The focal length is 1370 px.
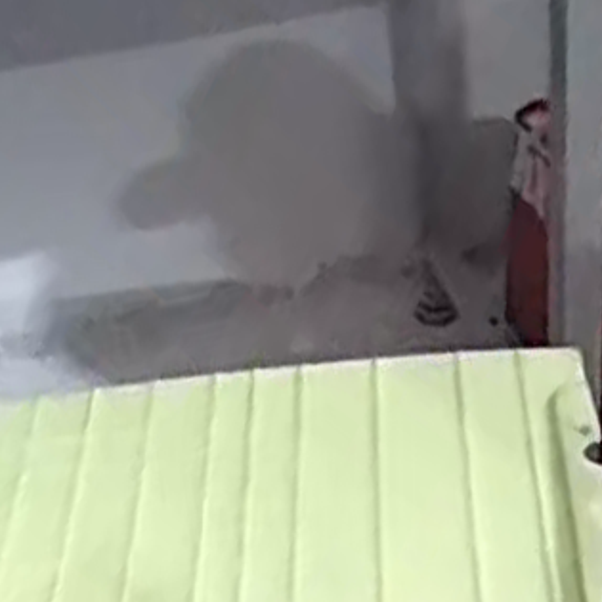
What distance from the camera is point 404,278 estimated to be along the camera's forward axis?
171.8 centimetres

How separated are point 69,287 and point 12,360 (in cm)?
13.5

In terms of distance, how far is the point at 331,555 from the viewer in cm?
49.7

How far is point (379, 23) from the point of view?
1.59m

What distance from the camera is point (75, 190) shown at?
179.3 centimetres

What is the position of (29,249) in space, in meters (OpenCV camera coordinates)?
(-0.353, -0.067, 1.804)

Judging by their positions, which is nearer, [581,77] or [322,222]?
[581,77]

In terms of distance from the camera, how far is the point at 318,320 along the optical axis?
1.83 meters

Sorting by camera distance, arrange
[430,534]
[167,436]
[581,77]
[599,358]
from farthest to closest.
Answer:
[599,358] → [581,77] → [167,436] → [430,534]

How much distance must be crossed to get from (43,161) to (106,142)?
87 millimetres

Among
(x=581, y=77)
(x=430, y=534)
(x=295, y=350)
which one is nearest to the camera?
(x=430, y=534)

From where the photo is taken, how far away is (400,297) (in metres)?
1.76

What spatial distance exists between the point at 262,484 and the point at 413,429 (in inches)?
2.47

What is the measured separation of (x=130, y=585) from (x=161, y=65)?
1.25 meters

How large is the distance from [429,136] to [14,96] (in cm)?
51.4

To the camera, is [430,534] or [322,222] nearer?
[430,534]

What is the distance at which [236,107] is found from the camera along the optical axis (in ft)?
5.60

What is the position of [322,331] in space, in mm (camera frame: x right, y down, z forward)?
(29, 41, 1839)

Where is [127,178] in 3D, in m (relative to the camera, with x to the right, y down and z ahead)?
(-0.225, -0.159, 1.791)

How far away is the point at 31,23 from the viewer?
1.66 m

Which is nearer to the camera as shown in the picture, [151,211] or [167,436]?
[167,436]

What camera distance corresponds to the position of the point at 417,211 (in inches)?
68.47

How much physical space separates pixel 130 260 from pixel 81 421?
4.253ft
